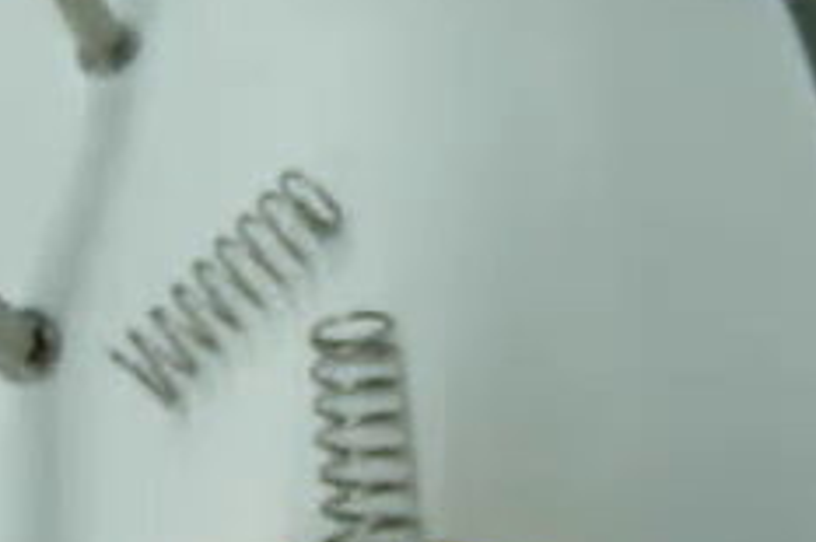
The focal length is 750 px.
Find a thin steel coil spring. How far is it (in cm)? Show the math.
Location: (369, 470)
Opposite edges: (323, 457), (410, 454)
Size in pixels = sqrt((410 - 323)^2 + (457 - 454)^2) = 87 px
True size: about 1.6 cm
Distance = focal length * true size / size in pixels = 750 * 1.6 / 87 = 13.8 cm
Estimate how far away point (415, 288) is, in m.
0.146
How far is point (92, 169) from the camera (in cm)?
16.8
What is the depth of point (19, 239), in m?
0.161
